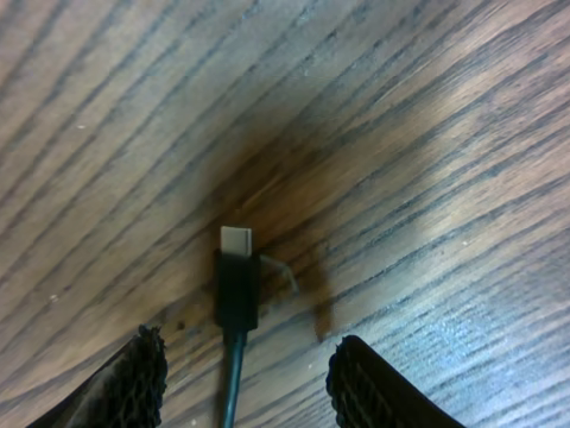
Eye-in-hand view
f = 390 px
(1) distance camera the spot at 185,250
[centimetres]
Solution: 10.2 cm.
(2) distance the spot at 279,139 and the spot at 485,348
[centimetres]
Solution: 7.9 cm.
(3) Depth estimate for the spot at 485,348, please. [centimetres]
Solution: 10.8 cm.
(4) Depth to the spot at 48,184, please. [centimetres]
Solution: 9.9 cm.
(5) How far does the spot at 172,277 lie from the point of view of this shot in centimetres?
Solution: 10.4 cm.
